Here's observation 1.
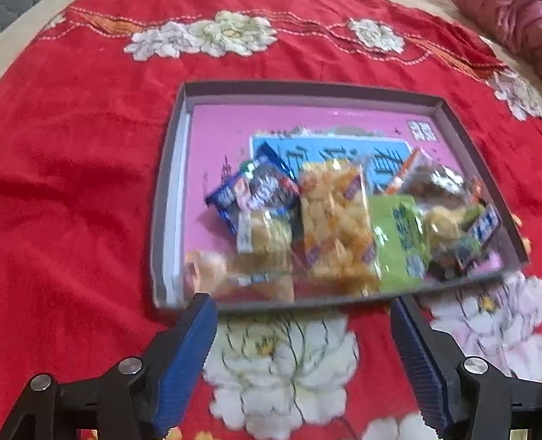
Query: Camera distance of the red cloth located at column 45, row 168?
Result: About 250 mm.
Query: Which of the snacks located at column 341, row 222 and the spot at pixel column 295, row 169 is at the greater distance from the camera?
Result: The spot at pixel column 295, row 169.
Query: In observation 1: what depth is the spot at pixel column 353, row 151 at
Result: About 311 mm.
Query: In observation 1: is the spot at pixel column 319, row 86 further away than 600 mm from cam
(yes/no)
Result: No.
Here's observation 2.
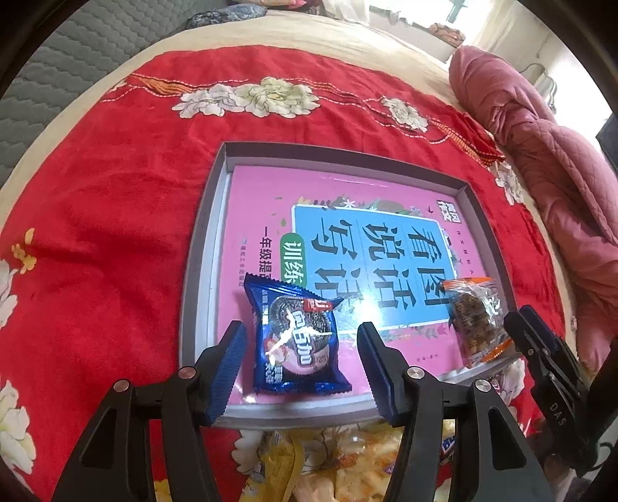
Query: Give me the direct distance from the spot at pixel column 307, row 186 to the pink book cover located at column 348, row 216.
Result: About 50 mm.
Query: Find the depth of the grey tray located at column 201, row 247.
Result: About 158 mm.
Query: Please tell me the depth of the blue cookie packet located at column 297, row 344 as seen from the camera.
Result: About 135 mm.
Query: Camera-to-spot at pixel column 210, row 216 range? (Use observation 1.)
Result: About 256 mm.
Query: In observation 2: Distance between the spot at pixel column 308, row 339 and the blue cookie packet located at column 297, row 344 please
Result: About 7 mm.
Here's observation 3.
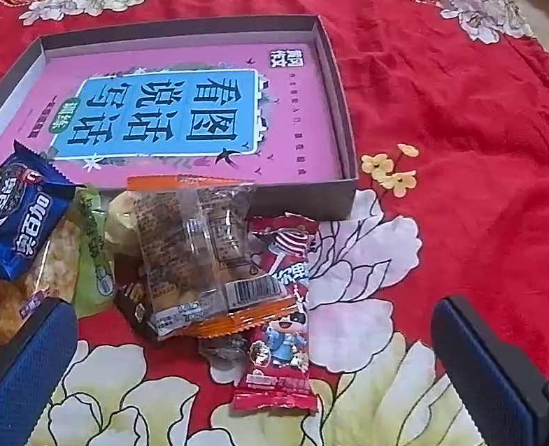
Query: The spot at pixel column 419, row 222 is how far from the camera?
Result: About 255 mm.
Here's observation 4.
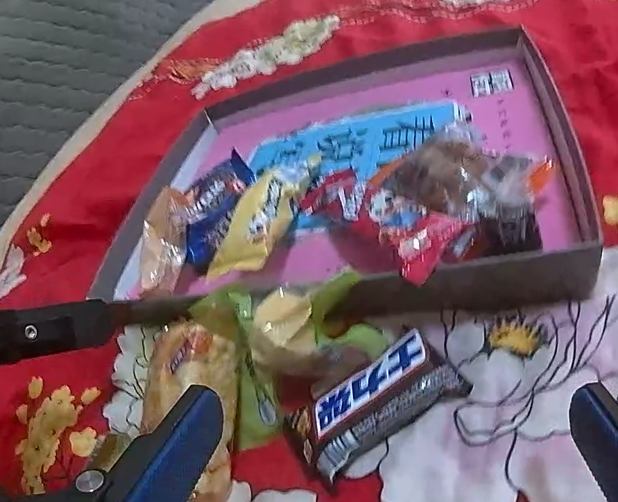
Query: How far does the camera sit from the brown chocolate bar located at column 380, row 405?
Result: About 152 mm.
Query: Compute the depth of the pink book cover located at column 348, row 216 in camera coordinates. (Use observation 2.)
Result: About 214 mm.
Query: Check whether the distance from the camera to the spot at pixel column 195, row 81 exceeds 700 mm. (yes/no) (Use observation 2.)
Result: No.
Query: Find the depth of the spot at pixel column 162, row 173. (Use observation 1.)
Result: About 245 mm.
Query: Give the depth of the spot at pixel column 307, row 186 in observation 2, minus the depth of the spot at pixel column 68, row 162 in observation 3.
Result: -76 mm.
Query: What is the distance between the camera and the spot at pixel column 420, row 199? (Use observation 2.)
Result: About 249 mm.
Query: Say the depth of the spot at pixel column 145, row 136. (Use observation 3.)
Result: About 312 mm.
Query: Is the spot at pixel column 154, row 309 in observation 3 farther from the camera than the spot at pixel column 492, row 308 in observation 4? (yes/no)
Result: Yes.
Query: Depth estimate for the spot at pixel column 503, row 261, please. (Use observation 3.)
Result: About 240 mm.
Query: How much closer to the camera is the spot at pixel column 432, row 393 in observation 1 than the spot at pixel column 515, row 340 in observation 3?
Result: 143 mm.
